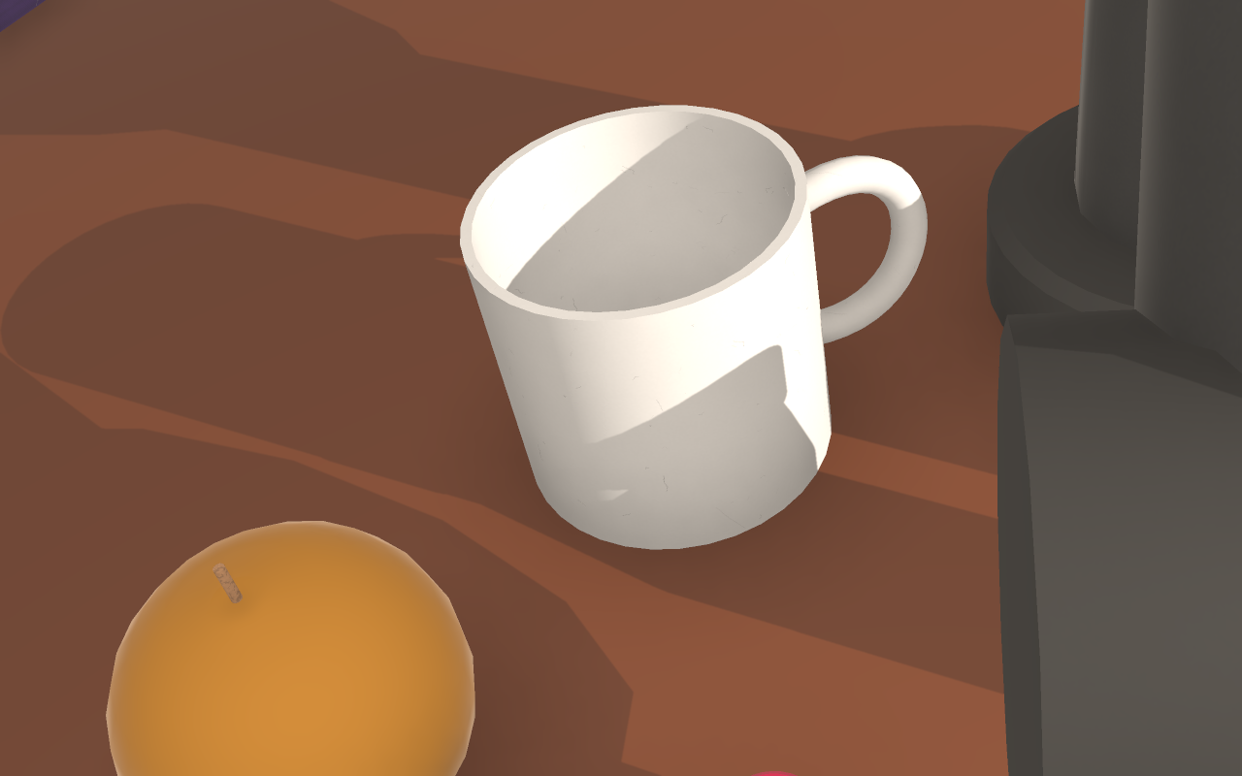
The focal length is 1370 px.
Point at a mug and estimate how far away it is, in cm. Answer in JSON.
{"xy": [698, 369], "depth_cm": 32.9}
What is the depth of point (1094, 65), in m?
0.35
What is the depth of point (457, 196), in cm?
51.3
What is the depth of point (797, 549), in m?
0.36
